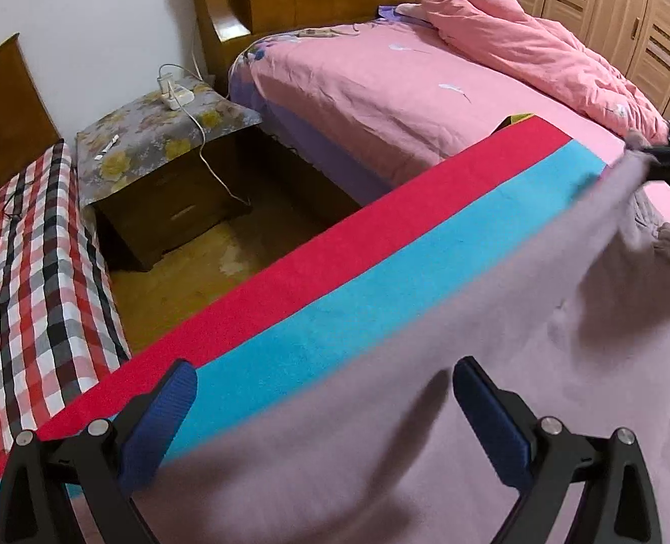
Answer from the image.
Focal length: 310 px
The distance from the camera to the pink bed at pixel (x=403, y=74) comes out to 61.6 cm.
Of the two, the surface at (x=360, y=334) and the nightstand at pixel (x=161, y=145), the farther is the nightstand at pixel (x=161, y=145).
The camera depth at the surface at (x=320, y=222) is 106.9 cm.
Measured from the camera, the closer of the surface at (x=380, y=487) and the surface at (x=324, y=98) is the surface at (x=380, y=487).
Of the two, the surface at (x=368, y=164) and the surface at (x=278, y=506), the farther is the surface at (x=368, y=164).
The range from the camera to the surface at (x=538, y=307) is 16.7 cm.
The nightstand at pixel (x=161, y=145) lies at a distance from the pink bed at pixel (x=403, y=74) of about 63.2 cm.
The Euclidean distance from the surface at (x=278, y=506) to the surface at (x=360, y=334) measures 10.0 cm.
